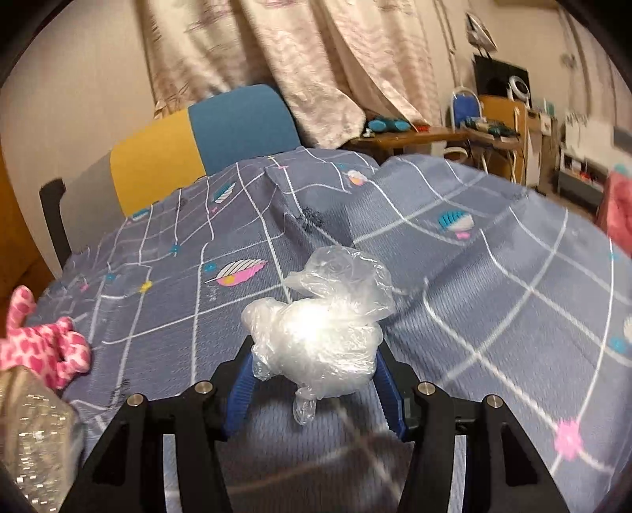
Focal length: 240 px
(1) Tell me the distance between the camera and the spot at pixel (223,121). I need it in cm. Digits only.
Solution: 71.3
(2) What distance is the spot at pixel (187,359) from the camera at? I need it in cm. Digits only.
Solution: 19.5
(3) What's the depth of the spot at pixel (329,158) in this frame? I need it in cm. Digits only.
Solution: 53.0
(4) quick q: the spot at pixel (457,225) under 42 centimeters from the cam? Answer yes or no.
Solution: yes
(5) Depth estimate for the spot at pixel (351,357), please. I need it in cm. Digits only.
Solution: 9.6
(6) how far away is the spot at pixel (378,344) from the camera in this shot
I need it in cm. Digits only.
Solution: 10.3
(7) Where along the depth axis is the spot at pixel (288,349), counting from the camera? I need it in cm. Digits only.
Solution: 9.9
